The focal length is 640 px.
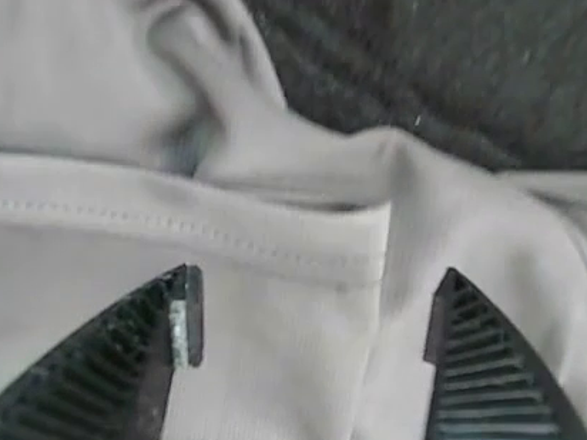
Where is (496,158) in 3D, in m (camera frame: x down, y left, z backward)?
(-0.014, -0.047, -0.154)

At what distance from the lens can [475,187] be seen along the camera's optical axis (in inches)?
5.92

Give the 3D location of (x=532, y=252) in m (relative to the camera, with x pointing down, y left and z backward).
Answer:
(0.007, -0.055, -0.155)

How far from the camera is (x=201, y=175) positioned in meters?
0.145

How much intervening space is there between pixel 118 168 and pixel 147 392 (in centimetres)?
5.9

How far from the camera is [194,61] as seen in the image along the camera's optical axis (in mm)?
137

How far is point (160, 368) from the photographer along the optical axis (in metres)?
0.113

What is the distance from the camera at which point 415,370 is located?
16.3 centimetres

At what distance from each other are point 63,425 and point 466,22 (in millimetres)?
114

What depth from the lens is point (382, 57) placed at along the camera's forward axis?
0.144 m

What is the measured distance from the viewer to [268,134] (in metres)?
0.142

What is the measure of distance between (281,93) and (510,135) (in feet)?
0.182

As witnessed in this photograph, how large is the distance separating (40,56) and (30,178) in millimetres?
28

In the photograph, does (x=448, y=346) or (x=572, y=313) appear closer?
(x=448, y=346)

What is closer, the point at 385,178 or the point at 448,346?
the point at 448,346

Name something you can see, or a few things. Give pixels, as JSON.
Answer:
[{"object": "stitched hem", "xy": [118, 217]}]

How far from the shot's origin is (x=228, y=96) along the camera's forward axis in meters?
0.139

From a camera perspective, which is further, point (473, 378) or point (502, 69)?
point (502, 69)
